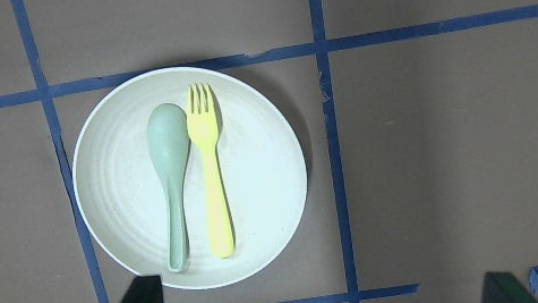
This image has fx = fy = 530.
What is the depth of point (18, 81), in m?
0.45
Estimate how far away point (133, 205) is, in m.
0.48
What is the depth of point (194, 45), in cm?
44.4
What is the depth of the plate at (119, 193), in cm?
44.8
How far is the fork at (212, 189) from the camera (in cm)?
47.9
